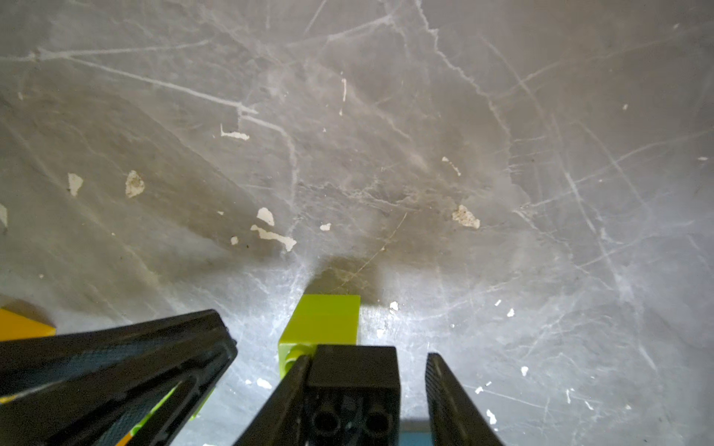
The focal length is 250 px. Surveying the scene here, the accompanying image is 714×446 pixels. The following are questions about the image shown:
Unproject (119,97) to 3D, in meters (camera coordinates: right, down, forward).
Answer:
(-0.117, -0.056, 0.120)

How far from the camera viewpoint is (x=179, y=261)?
13.6 centimetres

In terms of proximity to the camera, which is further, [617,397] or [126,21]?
[617,397]

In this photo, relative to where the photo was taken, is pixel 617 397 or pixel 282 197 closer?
pixel 282 197

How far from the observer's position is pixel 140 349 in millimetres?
84

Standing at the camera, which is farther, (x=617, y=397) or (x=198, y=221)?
(x=617, y=397)

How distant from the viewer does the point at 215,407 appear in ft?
0.508

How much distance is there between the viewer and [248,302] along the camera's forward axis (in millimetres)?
141

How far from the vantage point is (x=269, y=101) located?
4.72 inches

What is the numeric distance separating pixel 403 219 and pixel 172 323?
0.106 m

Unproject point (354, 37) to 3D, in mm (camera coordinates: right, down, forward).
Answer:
(-5, -80, 115)

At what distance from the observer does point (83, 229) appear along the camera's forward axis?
0.434 feet

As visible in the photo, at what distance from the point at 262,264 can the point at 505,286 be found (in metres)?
0.133

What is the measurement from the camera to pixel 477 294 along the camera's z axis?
0.140 meters

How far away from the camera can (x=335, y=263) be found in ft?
0.446

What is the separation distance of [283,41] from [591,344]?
0.736ft

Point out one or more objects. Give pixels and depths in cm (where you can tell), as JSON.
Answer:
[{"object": "green brick", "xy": [320, 320]}, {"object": "black brick", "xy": [354, 370], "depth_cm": 7.8}]

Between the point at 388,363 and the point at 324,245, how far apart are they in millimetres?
69
